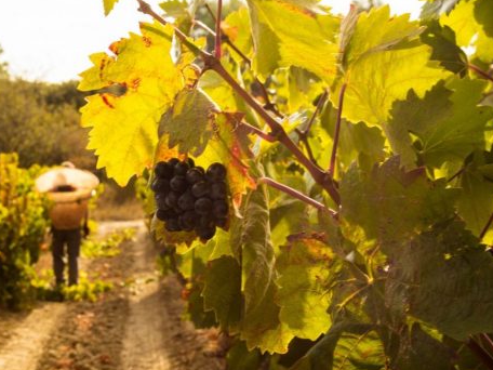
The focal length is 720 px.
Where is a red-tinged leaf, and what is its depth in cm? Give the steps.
Pixel: (131, 101)
Edge pixels: (111, 176), (152, 23)
Apparent size = √((152 − 111)² + (176 − 23)²) = 158 px
True size ≈ 15.3 cm
Distance from the camera = focal length × true size ÷ apparent size = 720 × 15.3 ÷ 158 = 69.7 cm
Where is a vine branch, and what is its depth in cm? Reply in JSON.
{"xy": [186, 39], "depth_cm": 66.8}
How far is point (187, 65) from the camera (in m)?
0.682
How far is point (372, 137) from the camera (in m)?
0.756
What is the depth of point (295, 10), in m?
0.689
